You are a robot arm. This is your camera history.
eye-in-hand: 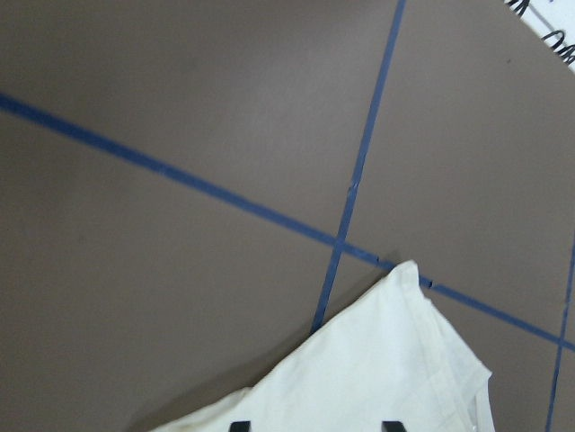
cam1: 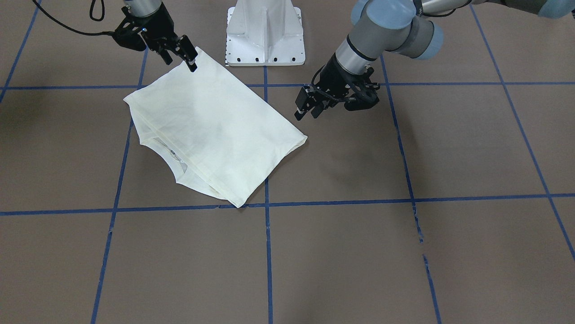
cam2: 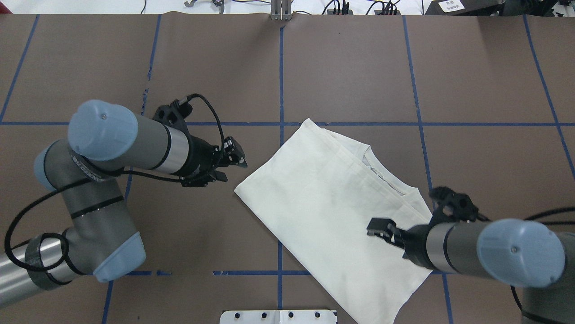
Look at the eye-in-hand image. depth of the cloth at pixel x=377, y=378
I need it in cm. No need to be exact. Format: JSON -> {"answer_cm": 39}
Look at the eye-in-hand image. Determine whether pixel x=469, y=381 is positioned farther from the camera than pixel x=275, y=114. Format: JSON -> {"answer": true}
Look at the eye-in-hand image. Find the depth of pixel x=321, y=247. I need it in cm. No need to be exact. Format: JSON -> {"answer_cm": 37}
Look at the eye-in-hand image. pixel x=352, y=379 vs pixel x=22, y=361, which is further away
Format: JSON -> {"answer": "pixel x=352, y=379"}
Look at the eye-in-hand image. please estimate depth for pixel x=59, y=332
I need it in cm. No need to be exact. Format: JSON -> {"answer_cm": 26}
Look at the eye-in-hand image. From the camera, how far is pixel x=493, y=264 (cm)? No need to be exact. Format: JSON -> {"answer_cm": 49}
